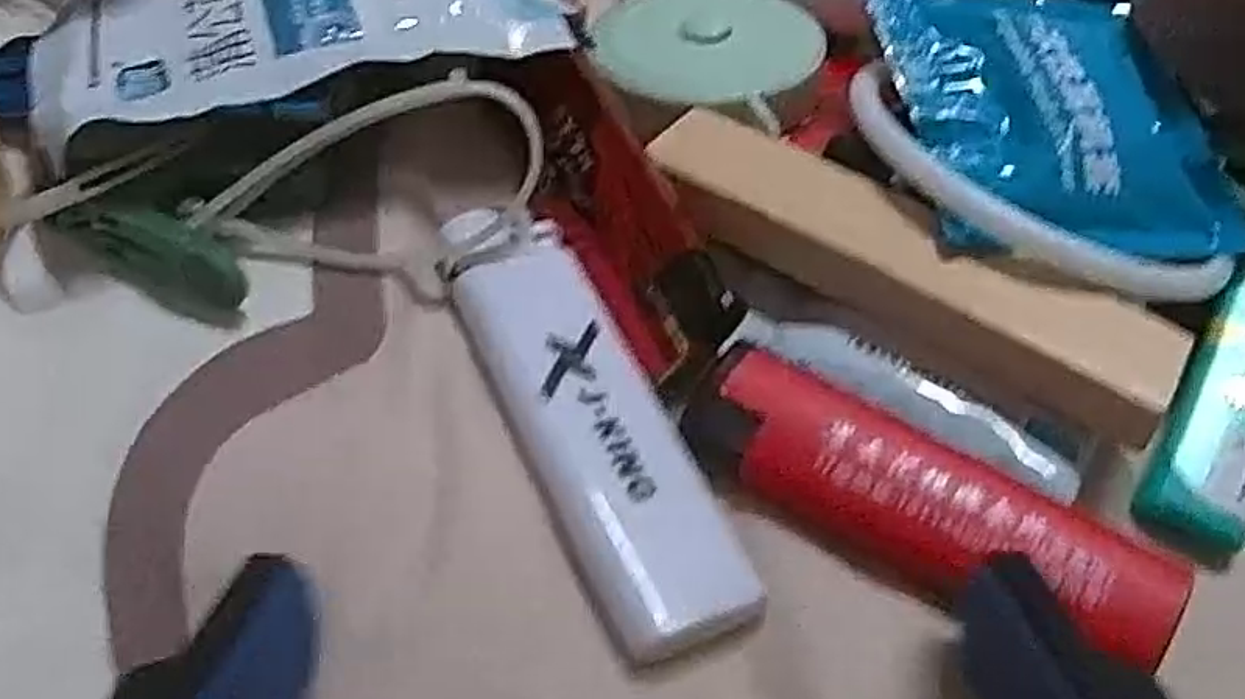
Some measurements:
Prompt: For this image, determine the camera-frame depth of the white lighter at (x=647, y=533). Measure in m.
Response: 0.123 m

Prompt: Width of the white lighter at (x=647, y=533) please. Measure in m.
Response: 0.020 m

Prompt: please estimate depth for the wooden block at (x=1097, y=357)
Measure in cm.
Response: 12.6 cm

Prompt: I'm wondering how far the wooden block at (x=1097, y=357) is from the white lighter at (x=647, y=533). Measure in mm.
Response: 68 mm

